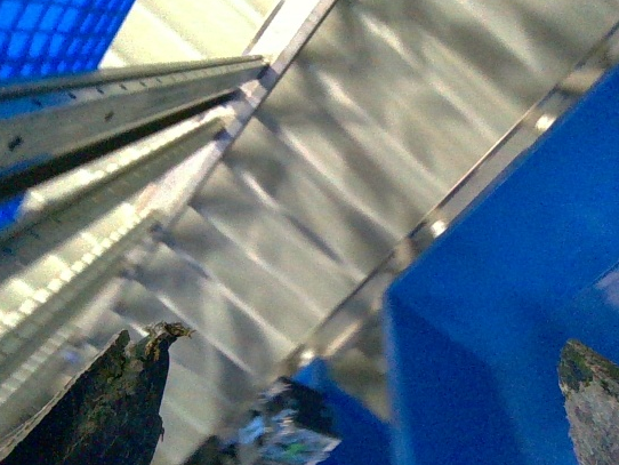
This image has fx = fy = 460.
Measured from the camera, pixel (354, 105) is 93.4 centimeters away.
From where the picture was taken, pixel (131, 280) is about 111.5 centimeters away.
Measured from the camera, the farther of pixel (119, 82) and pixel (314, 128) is pixel (314, 128).
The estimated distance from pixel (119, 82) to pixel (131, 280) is 83.8 centimeters.
